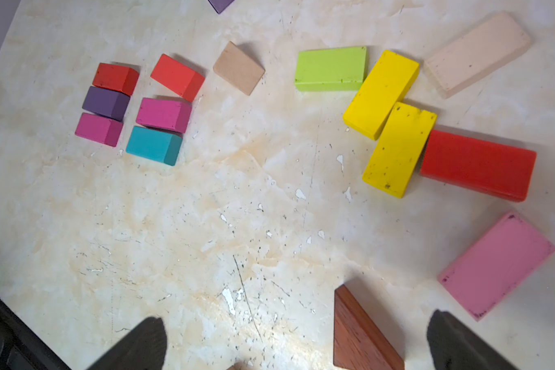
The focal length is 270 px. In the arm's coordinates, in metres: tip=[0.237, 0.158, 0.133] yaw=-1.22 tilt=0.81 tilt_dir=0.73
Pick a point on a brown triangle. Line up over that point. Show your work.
Brown triangle: pixel (363, 351)
Where the gripper would land: (353, 292)
Offset right in the image ≈ 0.008 m
Offset up in the image ≈ -0.028 m
Image right, in the arm's axes = (cos(yaw), sin(yaw)) = (cos(-1.22), sin(-1.22)) = (0.344, -0.939)
Image up, in the arm's axes = (-sin(yaw), cos(yaw)) = (0.939, 0.344)
Move = offset right × image right + offset up × image up = 0.008 × (0.344, -0.939) + (-0.028) × (0.939, 0.344) = (-0.024, -0.017) m
New position = tip + move = (0.237, 0.158) + (-0.024, -0.017) = (0.213, 0.141) m
Distance to move = √((-0.024)² + (-0.017)²) = 0.029 m
Lined up to begin with (within 0.02 m)? 0.029 ≥ 0.02, so no
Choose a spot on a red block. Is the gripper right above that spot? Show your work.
Red block: pixel (489, 168)
Where the gripper would land: (353, 292)
Offset right in the image ≈ 0.091 m
Offset up in the image ≈ 0.075 m
Image right, in the arm's axes = (cos(yaw), sin(yaw)) = (cos(-1.22), sin(-1.22)) = (0.344, -0.939)
Image up, in the arm's axes = (-sin(yaw), cos(yaw)) = (0.939, 0.344)
Move = offset right × image right + offset up × image up = 0.091 × (0.344, -0.939) + 0.075 × (0.939, 0.344) = (0.102, -0.060) m
New position = tip + move = (0.237, 0.158) + (0.102, -0.060) = (0.339, 0.098) m
Distance to move = √(0.102² + (-0.060)²) = 0.118 m
Lined up (within 0.02 m)? 0.118 ≥ 0.02, so no
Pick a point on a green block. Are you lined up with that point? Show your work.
Green block: pixel (328, 69)
Where the gripper would land: (353, 292)
Offset right in the image ≈ -0.011 m
Offset up in the image ≈ 0.165 m
Image right, in the arm's axes = (cos(yaw), sin(yaw)) = (cos(-1.22), sin(-1.22)) = (0.344, -0.939)
Image up, in the arm's axes = (-sin(yaw), cos(yaw)) = (0.939, 0.344)
Move = offset right × image right + offset up × image up = -0.011 × (0.344, -0.939) + 0.165 × (0.939, 0.344) = (0.151, 0.067) m
New position = tip + move = (0.237, 0.158) + (0.151, 0.067) = (0.388, 0.225) m
Distance to move = √(0.151² + 0.067²) = 0.165 m
Lined up (within 0.02 m)? 0.165 ≥ 0.02, so no
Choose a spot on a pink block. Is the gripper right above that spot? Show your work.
Pink block: pixel (510, 251)
Where the gripper would land: (353, 292)
Offset right in the image ≈ 0.095 m
Offset up in the image ≈ 0.027 m
Image right, in the arm's axes = (cos(yaw), sin(yaw)) = (cos(-1.22), sin(-1.22)) = (0.344, -0.939)
Image up, in the arm's axes = (-sin(yaw), cos(yaw)) = (0.939, 0.344)
Move = offset right × image right + offset up × image up = 0.095 × (0.344, -0.939) + 0.027 × (0.939, 0.344) = (0.058, -0.080) m
New position = tip + move = (0.237, 0.158) + (0.058, -0.080) = (0.295, 0.078) m
Distance to move = √(0.058² + (-0.080)²) = 0.099 m
Lined up (within 0.02 m)? 0.099 ≥ 0.02, so no
